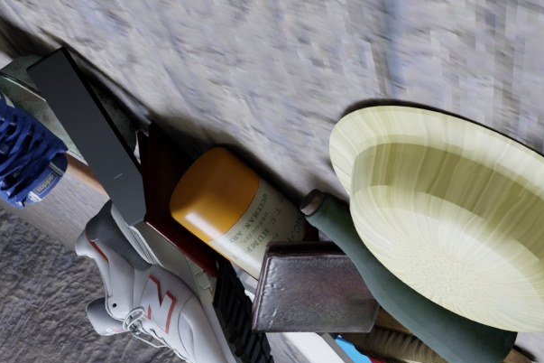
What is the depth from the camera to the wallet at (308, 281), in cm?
63.0
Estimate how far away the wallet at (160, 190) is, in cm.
68.6
